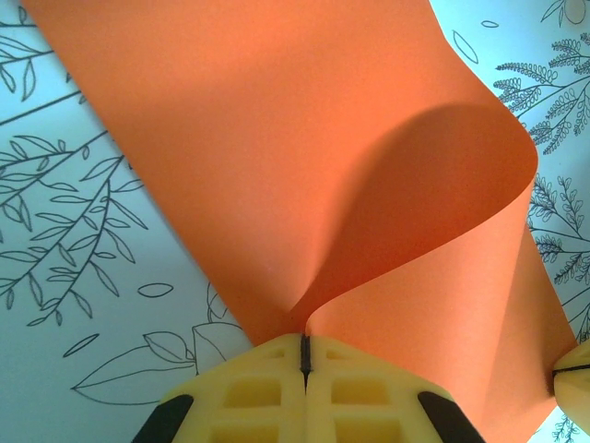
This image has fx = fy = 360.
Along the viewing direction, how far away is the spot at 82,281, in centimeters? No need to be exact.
8 centimeters, roughly.
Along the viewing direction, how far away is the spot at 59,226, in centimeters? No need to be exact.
8 centimeters, roughly.
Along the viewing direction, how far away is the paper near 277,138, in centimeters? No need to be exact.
9 centimeters, roughly.
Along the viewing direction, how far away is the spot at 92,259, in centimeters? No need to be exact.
8 centimeters, roughly.
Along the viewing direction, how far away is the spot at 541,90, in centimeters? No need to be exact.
13 centimeters, roughly.
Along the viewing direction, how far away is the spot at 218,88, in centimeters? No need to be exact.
9 centimeters, roughly.
